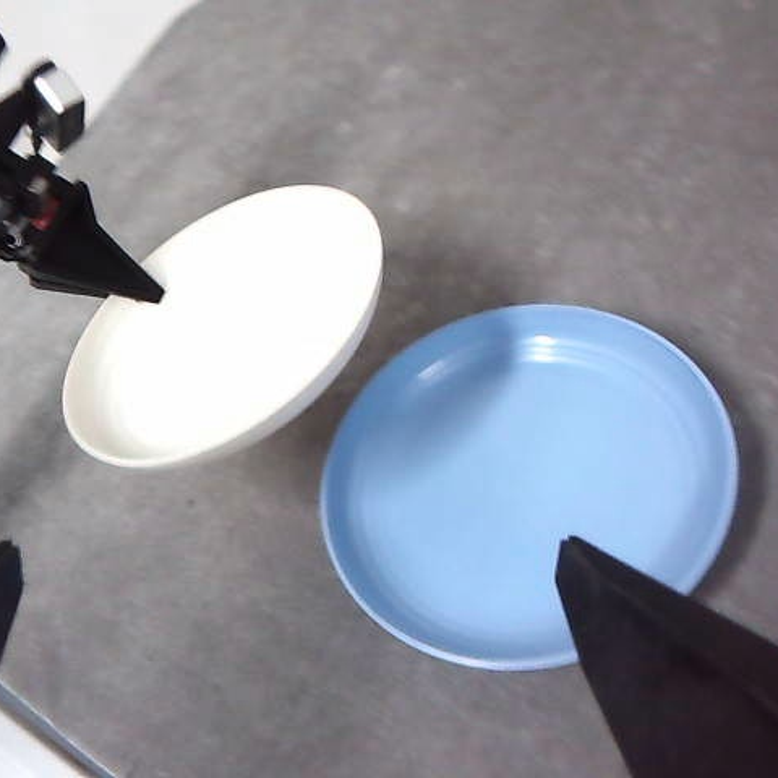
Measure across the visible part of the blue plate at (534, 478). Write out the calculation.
True size ≈ 19.8 cm
Edge pixels: (349, 591), (703, 374)
Size in the image = √((703 - 349)² + (591 - 374)²) = 415 px
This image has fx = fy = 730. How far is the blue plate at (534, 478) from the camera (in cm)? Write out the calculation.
Depth = focal length × true size / size in the image = 730 × 19.8 / 415 = 34.8 cm
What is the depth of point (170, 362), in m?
0.43
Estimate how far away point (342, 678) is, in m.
0.37
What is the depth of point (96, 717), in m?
0.42
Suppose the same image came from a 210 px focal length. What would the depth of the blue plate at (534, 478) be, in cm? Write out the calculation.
Depth = focal length × true size / size in the image = 210 × 19.8 / 415 = 10.0 cm
